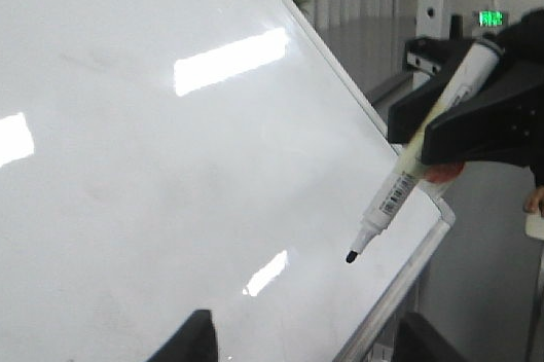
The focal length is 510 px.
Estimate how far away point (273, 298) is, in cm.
40.1
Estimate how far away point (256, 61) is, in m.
0.523
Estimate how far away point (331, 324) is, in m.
0.430
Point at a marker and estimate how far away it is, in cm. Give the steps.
Pixel: (479, 62)
Edge pixels: (347, 262), (492, 42)
Size in pixels = sqrt((492 - 347)^2 + (262 - 42)^2) = 263 px
True size ≈ 13.8 cm
Depth = focal length * true size / size in pixels = 510 * 13.8 / 263 = 26.8 cm
